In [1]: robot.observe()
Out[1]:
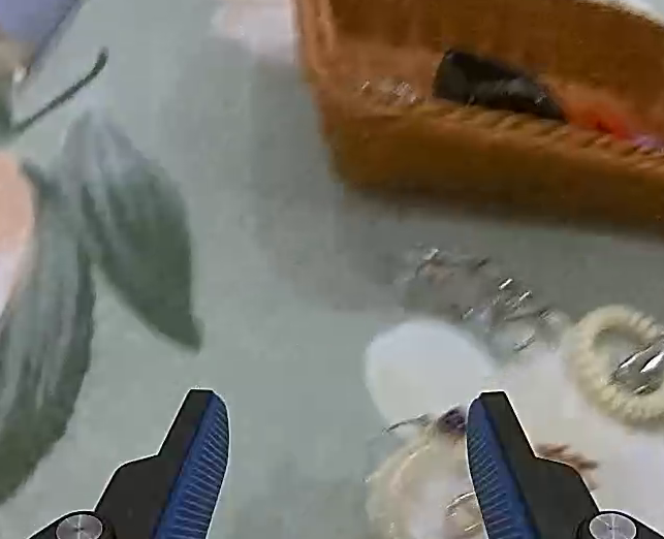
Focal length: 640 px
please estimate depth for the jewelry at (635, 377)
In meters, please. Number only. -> 0.239
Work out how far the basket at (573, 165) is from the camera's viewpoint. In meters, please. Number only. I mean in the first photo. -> 0.249
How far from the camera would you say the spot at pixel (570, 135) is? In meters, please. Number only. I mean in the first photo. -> 0.245
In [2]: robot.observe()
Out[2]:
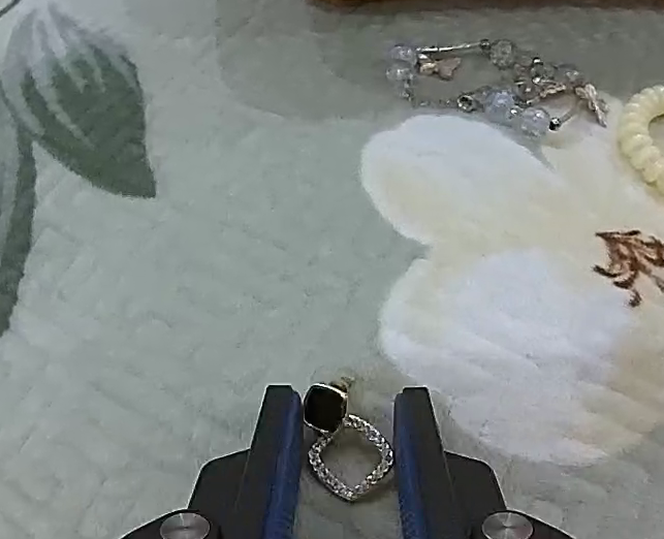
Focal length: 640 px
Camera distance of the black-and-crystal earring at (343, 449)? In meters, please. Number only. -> 0.126
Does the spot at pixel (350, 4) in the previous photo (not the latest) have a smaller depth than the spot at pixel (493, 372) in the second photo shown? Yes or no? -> No
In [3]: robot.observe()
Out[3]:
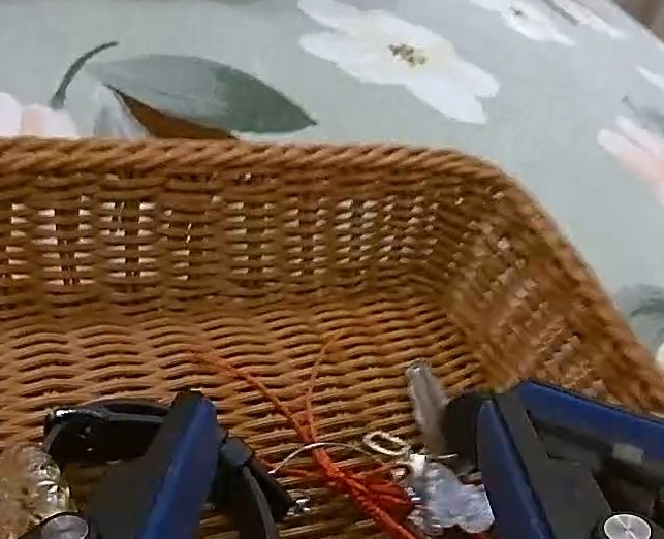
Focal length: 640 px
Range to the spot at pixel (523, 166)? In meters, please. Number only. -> 0.456
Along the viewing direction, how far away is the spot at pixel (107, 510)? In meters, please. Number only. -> 0.086
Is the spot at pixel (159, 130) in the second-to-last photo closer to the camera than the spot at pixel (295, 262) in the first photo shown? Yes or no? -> Yes
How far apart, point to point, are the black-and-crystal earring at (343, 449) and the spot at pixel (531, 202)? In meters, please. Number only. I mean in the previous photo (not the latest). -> 0.086
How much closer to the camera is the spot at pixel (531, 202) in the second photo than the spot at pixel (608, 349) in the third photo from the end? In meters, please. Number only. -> 0.085
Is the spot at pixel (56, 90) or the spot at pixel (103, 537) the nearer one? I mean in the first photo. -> spot at pixel (103, 537)
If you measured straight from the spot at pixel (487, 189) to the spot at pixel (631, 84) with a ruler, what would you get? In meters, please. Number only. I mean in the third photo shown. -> 0.659
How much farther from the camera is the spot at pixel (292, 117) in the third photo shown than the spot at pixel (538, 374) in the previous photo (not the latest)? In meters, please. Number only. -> 0.257
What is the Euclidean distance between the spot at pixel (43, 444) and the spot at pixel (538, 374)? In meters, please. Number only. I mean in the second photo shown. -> 0.111
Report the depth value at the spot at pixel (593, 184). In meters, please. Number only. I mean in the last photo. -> 0.484
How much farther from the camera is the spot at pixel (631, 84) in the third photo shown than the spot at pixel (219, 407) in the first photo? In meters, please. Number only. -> 0.674
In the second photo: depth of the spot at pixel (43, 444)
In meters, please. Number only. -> 0.127
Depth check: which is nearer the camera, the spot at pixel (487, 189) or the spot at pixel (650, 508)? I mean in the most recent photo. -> spot at pixel (650, 508)
